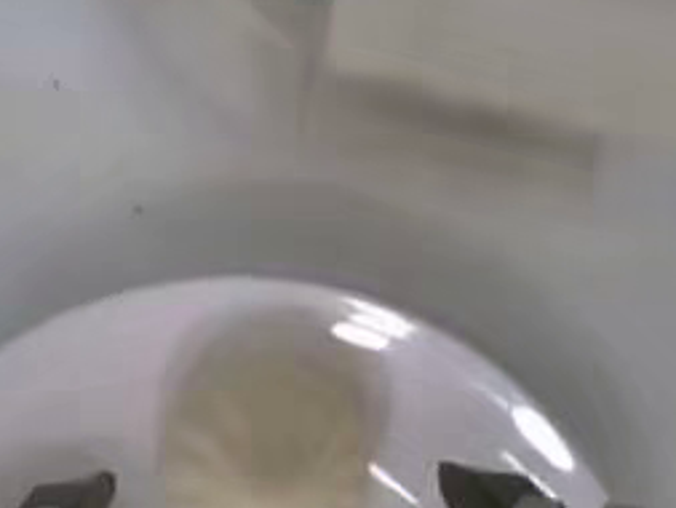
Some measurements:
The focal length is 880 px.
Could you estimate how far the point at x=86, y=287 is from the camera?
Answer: about 33.6 cm
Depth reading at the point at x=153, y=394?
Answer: about 31.8 cm
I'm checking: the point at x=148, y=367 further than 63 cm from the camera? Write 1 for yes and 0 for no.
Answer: 0
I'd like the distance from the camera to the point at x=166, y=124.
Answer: about 35.4 cm
